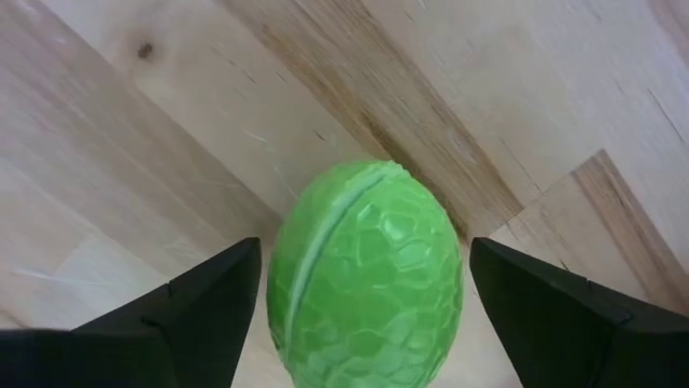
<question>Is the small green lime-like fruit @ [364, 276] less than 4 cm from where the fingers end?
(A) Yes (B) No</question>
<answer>A</answer>
